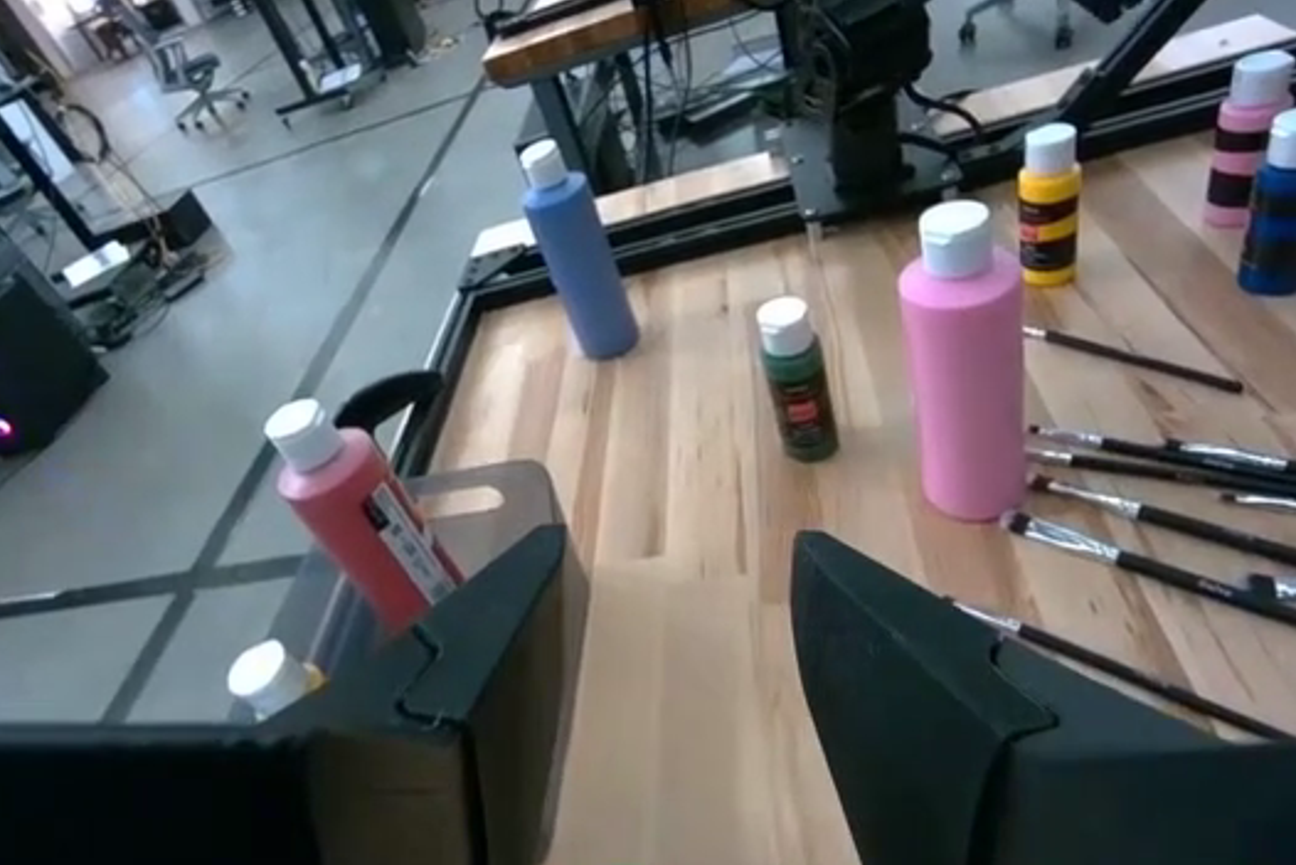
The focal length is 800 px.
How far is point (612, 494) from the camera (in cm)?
51.4
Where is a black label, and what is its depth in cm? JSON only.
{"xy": [1228, 186], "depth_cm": 49.7}
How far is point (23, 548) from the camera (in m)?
2.46
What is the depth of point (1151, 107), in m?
0.62
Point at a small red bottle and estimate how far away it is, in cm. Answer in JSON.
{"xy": [341, 486], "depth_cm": 38.1}
